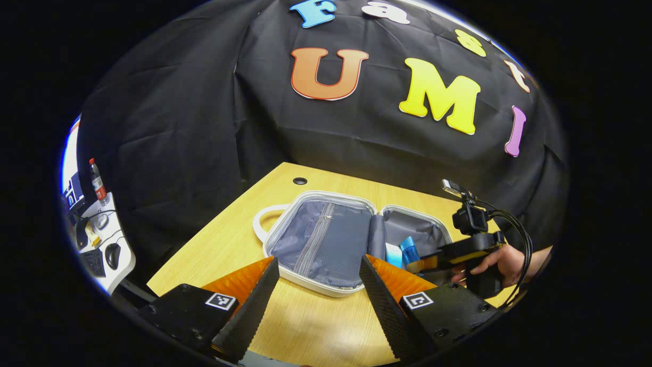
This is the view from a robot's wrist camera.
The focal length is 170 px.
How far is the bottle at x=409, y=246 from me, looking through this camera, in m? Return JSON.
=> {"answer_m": 0.326}
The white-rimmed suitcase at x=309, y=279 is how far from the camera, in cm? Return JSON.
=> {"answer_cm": 21.9}
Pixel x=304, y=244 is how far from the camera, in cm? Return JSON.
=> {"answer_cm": 29.3}
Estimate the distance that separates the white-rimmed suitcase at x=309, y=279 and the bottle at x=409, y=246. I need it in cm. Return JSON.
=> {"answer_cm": 24.0}
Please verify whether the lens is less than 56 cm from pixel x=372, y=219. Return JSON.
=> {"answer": true}
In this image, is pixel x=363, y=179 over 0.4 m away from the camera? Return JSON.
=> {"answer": true}
